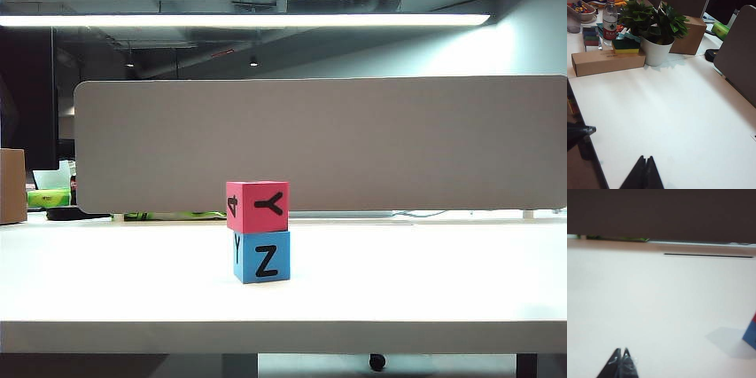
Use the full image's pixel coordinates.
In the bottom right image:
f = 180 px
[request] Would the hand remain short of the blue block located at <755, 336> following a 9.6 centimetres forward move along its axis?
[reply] yes
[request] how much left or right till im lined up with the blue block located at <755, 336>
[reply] For the blue block located at <755, 336>: 20.5 centimetres to the right.
